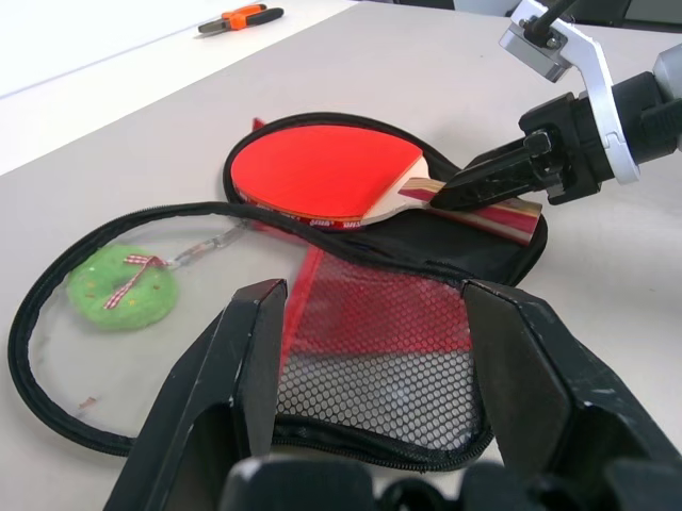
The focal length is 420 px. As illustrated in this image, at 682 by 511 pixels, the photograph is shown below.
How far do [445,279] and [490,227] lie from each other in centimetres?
6.4

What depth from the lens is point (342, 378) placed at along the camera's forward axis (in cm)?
21.0

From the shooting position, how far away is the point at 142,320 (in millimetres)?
248

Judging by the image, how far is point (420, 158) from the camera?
0.342 m

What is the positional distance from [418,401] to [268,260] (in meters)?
0.139

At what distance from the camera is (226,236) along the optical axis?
30.4 cm

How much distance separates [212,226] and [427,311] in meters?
0.172

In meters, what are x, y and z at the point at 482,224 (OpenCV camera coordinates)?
(0.099, -0.025, 0.290)

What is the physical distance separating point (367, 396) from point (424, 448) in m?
0.035

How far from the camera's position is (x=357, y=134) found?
375 mm

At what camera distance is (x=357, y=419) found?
0.637 ft

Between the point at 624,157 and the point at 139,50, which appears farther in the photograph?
the point at 139,50

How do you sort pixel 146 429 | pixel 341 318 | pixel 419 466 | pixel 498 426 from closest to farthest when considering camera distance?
1. pixel 146 429
2. pixel 498 426
3. pixel 419 466
4. pixel 341 318

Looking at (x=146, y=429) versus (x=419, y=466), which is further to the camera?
(x=419, y=466)

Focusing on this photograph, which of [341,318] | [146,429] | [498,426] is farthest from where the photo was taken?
[341,318]

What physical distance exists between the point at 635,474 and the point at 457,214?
0.255 metres

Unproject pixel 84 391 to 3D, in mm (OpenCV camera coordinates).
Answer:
(-133, 69, 219)

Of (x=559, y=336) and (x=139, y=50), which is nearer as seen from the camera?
(x=559, y=336)

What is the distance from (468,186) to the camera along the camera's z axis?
0.910ft

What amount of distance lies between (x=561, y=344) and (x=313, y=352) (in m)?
0.166

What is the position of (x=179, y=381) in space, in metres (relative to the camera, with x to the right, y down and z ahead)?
(-0.025, 0.019, 0.065)

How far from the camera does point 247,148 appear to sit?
366 millimetres

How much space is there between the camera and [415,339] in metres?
0.227
